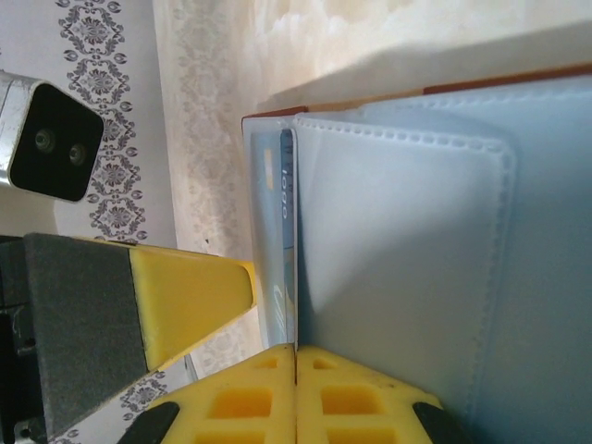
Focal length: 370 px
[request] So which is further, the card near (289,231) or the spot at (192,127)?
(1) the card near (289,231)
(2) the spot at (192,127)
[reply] (2)
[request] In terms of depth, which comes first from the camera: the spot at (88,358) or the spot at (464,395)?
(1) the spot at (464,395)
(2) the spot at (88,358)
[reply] (1)
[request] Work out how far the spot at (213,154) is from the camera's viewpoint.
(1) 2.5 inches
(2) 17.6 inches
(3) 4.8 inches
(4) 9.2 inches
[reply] (4)
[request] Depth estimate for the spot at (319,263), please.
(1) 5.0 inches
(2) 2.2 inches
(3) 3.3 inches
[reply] (3)
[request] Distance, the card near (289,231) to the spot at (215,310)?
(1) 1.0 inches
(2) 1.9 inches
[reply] (2)
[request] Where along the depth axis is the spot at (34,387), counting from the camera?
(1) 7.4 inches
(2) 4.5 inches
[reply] (2)
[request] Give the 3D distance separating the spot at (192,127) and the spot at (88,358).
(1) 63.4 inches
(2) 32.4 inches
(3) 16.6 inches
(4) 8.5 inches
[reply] (4)
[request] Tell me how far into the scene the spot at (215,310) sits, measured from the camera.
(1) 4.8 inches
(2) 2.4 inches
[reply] (1)
